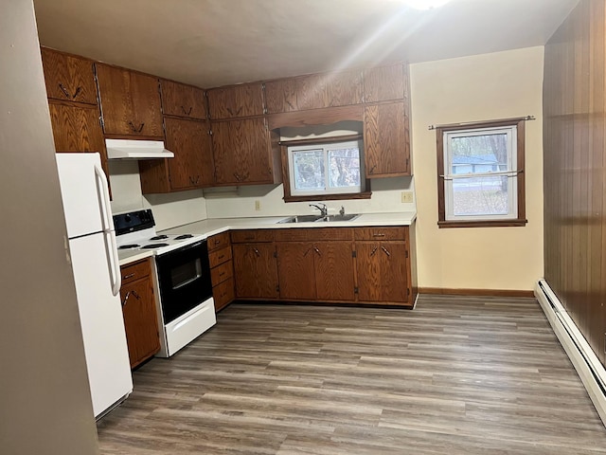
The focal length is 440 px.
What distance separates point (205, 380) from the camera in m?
2.99

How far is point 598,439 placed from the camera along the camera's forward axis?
6.87 ft

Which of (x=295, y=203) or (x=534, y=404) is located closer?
(x=534, y=404)

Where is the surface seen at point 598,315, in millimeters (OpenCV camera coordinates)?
(1644, 487, 2432)

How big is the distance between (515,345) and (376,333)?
3.37ft

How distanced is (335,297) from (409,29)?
241cm

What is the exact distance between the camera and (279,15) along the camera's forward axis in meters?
2.63

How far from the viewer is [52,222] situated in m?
0.86

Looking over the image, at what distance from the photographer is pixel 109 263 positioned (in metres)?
2.58

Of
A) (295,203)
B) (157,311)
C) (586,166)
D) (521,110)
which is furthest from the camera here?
(295,203)

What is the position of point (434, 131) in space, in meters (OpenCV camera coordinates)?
(1.27, -0.93, 4.25)

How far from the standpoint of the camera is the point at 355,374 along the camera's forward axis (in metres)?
2.91

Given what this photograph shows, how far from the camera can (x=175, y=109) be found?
4.17m

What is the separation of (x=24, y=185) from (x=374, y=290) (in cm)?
357

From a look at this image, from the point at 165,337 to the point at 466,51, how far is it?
11.4 feet

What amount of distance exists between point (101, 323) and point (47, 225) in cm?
191

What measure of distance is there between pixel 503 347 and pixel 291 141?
2844 mm

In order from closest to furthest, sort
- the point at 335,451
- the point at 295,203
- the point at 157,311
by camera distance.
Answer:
the point at 335,451, the point at 157,311, the point at 295,203

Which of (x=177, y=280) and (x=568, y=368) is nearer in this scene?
(x=568, y=368)

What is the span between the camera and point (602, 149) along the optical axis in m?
2.31

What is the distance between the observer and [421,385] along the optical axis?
2.71m

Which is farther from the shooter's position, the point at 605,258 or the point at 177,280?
the point at 177,280

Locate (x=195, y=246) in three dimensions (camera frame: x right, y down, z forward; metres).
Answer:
(-0.92, 0.17, 3.76)
